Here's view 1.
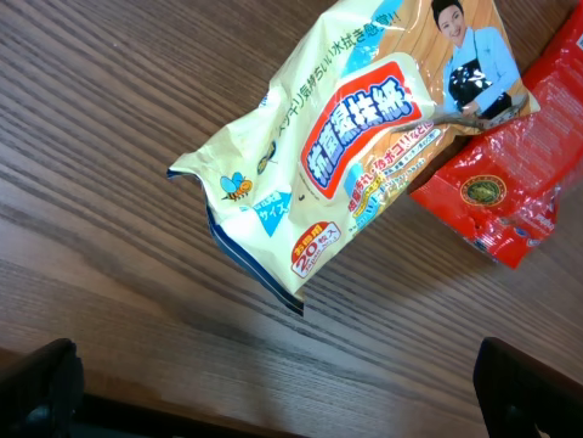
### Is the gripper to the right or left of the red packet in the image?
Left.

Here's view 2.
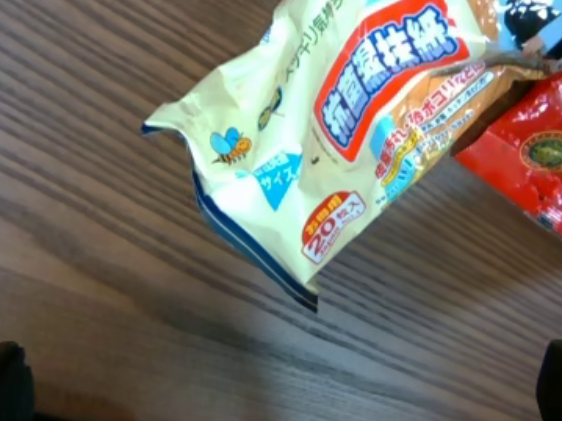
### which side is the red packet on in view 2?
Right.

